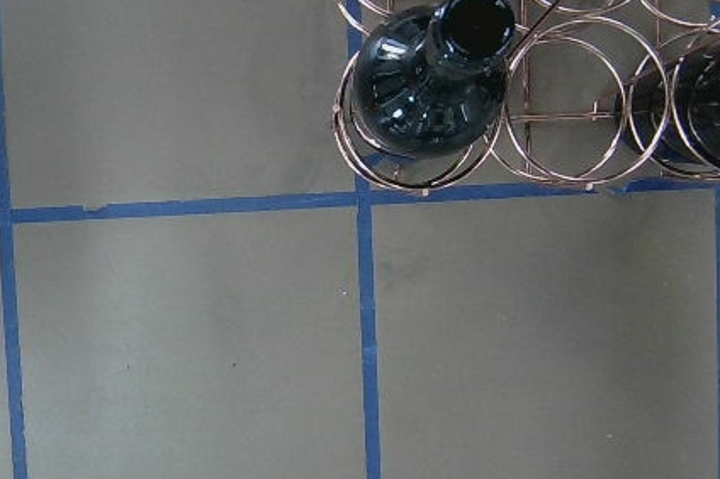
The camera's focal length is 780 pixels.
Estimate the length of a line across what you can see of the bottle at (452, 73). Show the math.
Physical size ≈ 6.9 cm
Opposite edges: (357, 60), (504, 81)
Apparent size = √((504 - 357)² + (81 - 60)²) = 148 px
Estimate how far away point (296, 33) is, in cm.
52.1
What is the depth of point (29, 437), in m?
0.542
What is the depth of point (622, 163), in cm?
51.8
